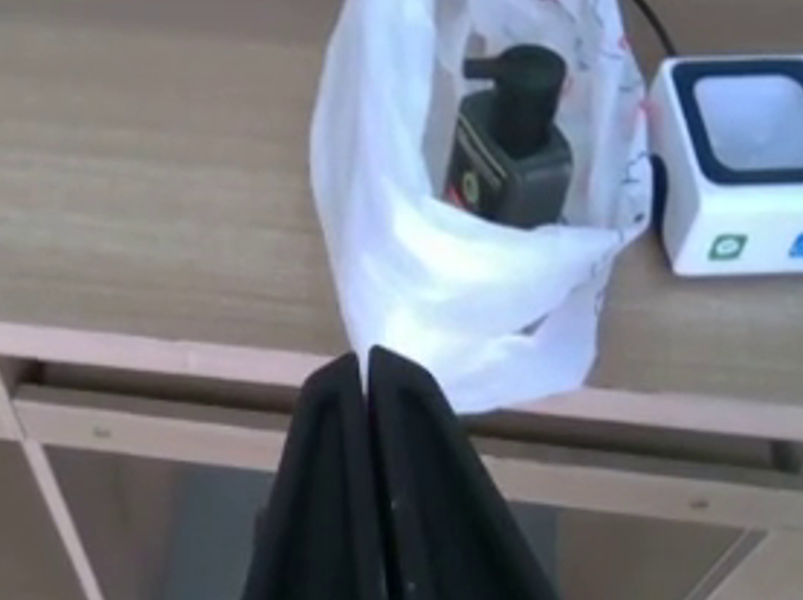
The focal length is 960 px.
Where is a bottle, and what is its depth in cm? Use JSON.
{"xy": [511, 152], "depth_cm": 40.7}
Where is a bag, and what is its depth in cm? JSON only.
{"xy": [465, 291], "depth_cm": 37.4}
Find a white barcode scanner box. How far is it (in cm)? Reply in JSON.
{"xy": [749, 137], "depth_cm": 46.9}
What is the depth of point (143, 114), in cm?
56.0
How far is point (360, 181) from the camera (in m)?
0.39
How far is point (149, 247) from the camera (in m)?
0.50
